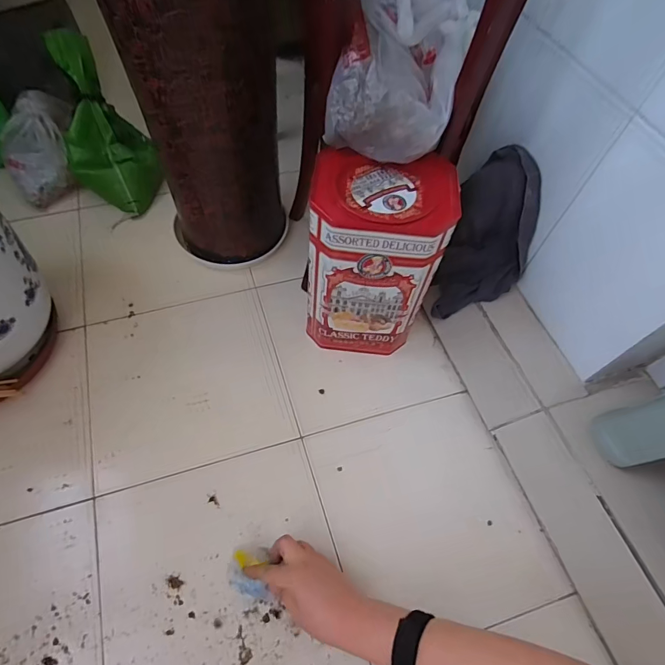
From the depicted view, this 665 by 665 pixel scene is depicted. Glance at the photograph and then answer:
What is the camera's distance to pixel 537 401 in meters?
0.601

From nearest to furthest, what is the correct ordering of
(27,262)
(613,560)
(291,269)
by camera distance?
(613,560) → (27,262) → (291,269)

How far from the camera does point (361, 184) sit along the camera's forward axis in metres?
0.510

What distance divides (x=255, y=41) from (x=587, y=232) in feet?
1.639

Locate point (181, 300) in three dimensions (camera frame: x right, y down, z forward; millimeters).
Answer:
(-276, -53, 715)

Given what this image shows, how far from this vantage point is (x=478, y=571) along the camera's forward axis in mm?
508

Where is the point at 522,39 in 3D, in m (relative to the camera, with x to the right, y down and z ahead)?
(0.265, -0.407, 0.622)

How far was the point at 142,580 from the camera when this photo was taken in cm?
45.6

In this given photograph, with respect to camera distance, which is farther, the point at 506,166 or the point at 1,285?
the point at 506,166

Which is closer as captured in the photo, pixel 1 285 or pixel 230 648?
pixel 230 648

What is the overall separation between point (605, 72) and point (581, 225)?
175mm

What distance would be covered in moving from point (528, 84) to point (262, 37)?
0.384 m

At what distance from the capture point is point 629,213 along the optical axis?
52.9 cm

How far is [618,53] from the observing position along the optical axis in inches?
20.06

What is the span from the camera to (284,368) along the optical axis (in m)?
0.648

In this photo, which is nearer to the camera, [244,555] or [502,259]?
[244,555]

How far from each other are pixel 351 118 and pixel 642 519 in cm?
61.7

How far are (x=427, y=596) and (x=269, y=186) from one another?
2.177 ft

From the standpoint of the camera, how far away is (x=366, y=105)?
466 mm

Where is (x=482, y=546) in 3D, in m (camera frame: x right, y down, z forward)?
(0.206, 0.299, 0.525)

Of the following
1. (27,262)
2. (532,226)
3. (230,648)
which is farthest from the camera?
(532,226)

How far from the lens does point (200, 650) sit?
42.2 centimetres

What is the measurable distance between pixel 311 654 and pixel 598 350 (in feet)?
1.911
